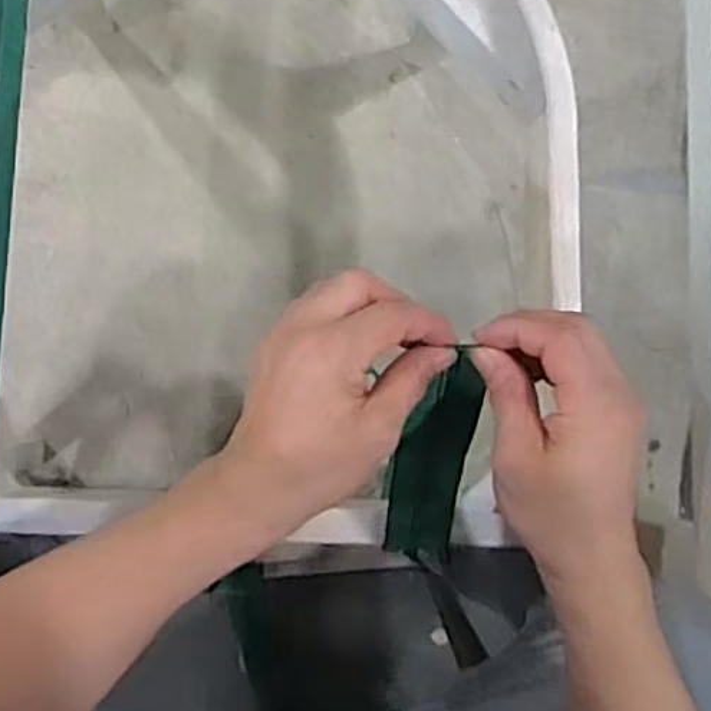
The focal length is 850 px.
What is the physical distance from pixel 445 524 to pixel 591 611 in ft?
0.552

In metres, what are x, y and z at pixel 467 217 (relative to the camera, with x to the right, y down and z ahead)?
(0.140, -0.173, 1.063)

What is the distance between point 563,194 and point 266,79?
1.711 ft

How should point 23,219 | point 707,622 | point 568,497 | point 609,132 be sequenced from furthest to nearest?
point 609,132 → point 23,219 → point 707,622 → point 568,497

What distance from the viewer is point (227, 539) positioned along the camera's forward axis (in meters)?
0.414

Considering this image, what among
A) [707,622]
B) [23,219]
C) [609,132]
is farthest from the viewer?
[609,132]

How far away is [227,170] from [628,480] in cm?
72.5

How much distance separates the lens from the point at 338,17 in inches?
41.46

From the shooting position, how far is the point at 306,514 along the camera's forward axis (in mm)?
418

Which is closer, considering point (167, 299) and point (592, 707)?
point (592, 707)

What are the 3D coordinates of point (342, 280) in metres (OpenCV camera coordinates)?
(-0.007, -0.040, 0.453)

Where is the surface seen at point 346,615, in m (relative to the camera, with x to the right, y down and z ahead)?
(-0.011, 0.317, 1.046)

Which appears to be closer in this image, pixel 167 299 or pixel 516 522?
pixel 516 522

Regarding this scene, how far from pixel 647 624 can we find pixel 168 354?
714 millimetres

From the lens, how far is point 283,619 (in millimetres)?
1041

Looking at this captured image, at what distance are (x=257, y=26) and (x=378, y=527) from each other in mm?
684

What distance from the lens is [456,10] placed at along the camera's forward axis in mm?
636

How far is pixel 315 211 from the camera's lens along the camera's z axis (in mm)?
1038

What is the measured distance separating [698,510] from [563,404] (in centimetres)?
11.1

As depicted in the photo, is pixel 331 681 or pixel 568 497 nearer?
pixel 568 497

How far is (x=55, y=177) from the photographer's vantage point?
981 mm

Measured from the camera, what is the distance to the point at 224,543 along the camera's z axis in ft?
1.359

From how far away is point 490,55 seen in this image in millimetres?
642
